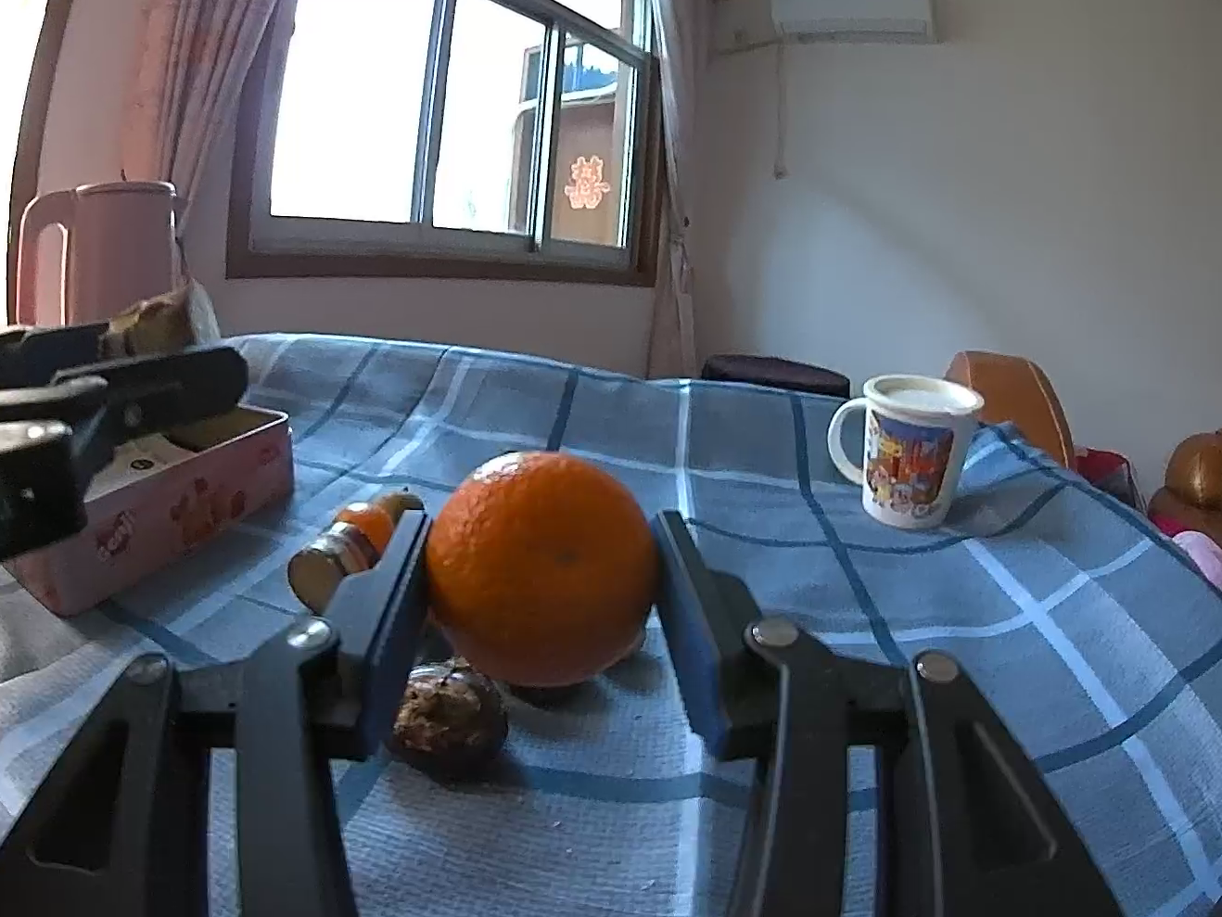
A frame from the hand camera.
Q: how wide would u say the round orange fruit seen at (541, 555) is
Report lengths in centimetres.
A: 4
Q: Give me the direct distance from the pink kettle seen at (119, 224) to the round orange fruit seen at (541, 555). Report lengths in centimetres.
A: 55
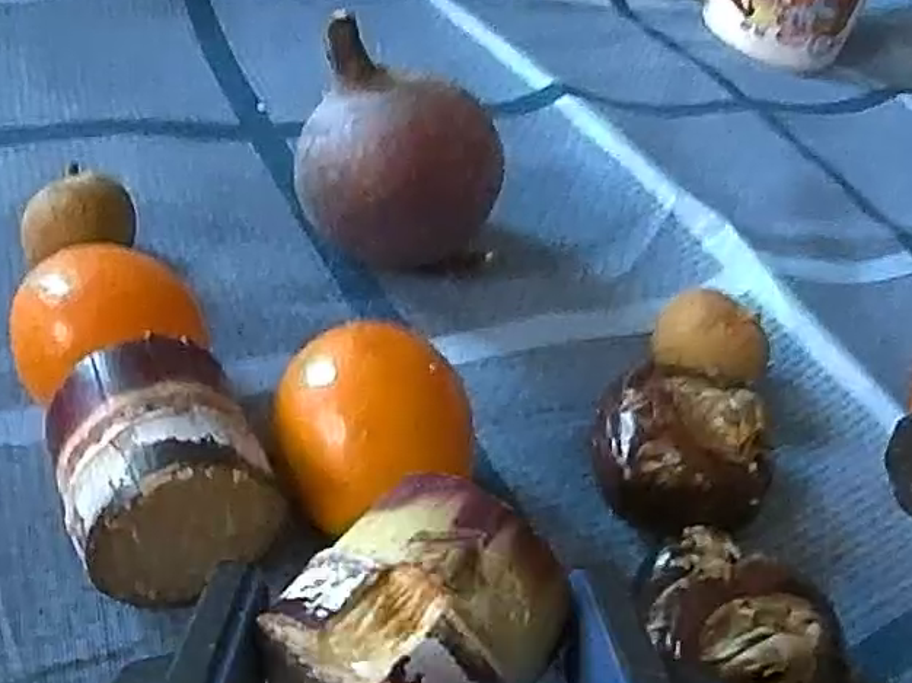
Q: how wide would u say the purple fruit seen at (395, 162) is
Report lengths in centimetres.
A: 5
